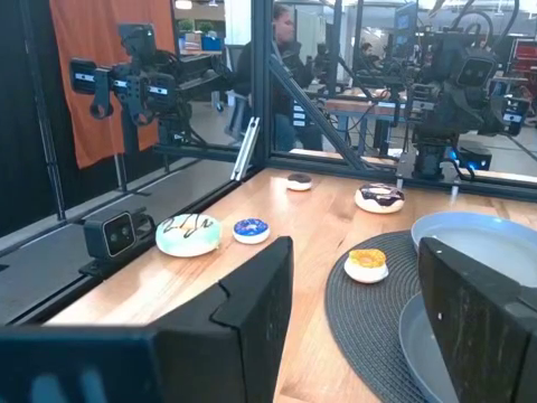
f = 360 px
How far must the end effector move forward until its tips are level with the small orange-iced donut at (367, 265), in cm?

26.4

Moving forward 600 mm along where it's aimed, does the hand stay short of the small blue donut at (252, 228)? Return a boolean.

False

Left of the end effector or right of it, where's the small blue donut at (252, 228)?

left

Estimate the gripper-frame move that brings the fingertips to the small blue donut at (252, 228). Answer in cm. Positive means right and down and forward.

-10.0, 15.5, 35.9

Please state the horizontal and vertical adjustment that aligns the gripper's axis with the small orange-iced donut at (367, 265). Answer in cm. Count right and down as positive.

4.7, 15.7

